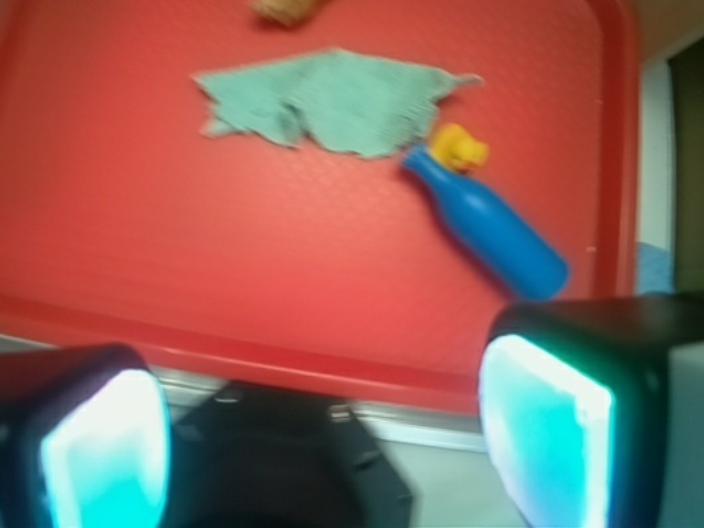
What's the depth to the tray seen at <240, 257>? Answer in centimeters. 25.8 cm
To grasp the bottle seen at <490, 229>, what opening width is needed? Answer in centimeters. 3.2 cm
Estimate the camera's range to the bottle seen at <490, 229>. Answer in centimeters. 24.1 cm
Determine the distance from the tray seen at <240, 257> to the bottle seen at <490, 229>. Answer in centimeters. 14.4 cm
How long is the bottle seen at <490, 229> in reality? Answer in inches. 4.5 in
